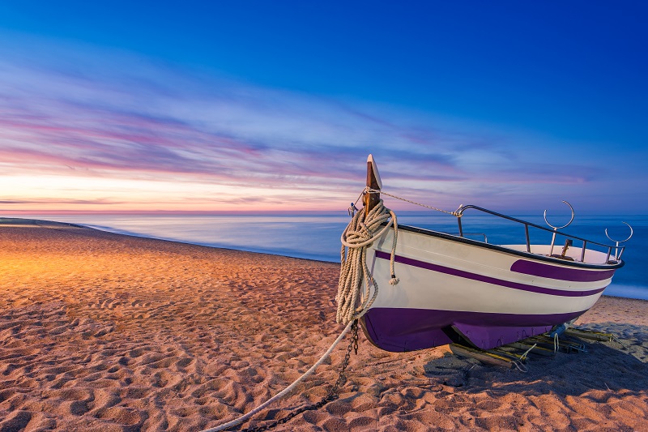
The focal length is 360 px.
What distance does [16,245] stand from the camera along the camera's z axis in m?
14.7

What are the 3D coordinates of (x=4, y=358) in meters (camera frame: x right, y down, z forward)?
(-3.61, 1.61, 4.05)

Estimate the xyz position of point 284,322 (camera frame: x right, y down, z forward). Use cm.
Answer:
(-68, 184, 622)

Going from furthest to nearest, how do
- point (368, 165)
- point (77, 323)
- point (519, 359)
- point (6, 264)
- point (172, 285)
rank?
point (6, 264)
point (172, 285)
point (77, 323)
point (519, 359)
point (368, 165)

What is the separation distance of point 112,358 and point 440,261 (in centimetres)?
393

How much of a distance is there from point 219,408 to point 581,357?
4.82 m

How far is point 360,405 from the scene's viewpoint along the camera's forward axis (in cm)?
342

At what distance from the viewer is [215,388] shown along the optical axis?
365cm

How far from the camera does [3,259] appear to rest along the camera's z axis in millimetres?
10953

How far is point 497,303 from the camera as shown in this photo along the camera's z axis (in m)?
4.27

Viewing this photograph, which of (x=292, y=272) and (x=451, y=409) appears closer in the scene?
(x=451, y=409)

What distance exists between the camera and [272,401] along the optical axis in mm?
3373

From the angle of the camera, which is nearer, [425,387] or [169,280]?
[425,387]

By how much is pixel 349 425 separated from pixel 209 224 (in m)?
65.2

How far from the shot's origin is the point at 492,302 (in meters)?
4.23

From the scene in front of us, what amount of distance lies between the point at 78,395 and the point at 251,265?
960cm

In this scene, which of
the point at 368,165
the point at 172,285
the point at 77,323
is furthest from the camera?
the point at 172,285

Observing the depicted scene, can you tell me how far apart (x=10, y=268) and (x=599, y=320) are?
14577 millimetres

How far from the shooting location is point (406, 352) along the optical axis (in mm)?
4992

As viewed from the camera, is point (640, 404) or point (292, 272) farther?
point (292, 272)

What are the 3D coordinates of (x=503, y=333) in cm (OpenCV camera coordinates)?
(236, 155, 472)

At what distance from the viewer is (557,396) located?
3.69 m

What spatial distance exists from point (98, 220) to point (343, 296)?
78.5 metres
